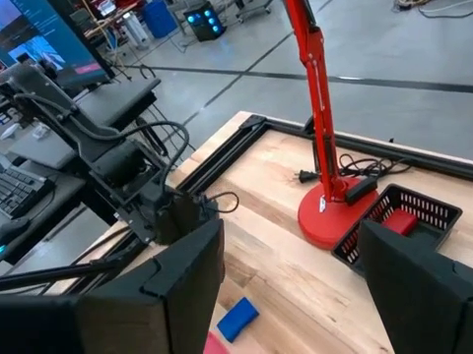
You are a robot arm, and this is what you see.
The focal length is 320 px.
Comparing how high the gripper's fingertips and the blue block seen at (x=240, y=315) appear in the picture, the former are higher.
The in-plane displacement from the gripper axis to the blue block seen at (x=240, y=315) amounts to 46 mm left and 321 mm down.
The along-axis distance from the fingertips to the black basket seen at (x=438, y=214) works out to 323 mm.
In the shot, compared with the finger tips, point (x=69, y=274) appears lower.
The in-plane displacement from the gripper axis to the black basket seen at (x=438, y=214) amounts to 245 mm right and 158 mm down.
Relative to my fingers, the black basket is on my right.
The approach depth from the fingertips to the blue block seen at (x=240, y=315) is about 297 mm.
